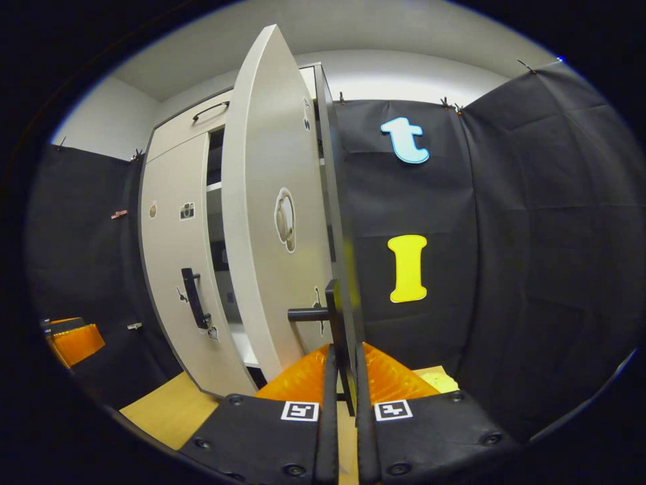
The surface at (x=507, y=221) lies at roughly 54.1 centimetres from the camera.
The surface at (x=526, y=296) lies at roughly 44.3 centimetres from the camera.
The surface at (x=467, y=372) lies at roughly 57.3 centimetres from the camera.
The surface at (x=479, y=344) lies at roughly 56.7 centimetres from the camera.
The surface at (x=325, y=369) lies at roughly 9.6 centimetres from the camera.
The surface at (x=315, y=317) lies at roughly 12.4 centimetres from the camera.
